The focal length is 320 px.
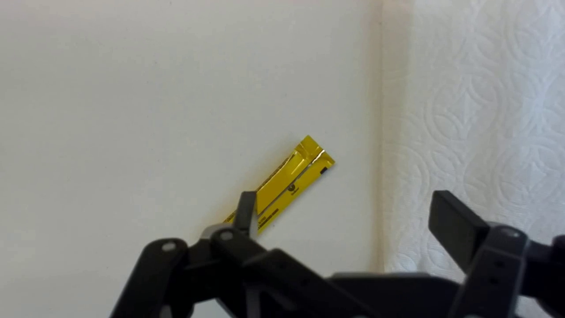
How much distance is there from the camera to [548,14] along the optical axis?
0.216 metres

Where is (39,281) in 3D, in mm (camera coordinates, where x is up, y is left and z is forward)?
(-87, 177, 235)

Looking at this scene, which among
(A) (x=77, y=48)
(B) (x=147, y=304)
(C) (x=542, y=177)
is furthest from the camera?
(C) (x=542, y=177)

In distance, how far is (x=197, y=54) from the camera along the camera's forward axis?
223 millimetres

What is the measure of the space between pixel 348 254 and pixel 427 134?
10.8 centimetres

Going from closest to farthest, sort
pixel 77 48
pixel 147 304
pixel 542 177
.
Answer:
1. pixel 147 304
2. pixel 77 48
3. pixel 542 177

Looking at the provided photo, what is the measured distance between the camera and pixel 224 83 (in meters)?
0.227

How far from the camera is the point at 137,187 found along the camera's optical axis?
0.231m

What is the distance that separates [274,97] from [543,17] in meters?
0.187

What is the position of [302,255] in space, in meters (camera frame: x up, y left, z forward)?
(-0.072, -0.014, 0.249)

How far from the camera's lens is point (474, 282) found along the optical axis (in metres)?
0.083

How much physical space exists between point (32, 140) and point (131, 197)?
75mm

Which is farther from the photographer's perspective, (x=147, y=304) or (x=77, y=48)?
(x=77, y=48)

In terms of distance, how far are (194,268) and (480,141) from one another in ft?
0.718

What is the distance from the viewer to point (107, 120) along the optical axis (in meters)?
0.223

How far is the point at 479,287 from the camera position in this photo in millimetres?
81

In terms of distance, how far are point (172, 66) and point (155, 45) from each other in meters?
0.018

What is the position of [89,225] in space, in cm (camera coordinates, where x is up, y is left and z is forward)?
(-4.6, 13.9, 23.2)

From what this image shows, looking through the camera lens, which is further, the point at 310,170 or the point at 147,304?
the point at 310,170

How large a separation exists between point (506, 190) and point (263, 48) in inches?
8.19

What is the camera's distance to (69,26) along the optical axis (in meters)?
0.214

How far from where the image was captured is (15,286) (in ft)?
0.767

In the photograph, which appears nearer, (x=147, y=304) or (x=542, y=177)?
(x=147, y=304)
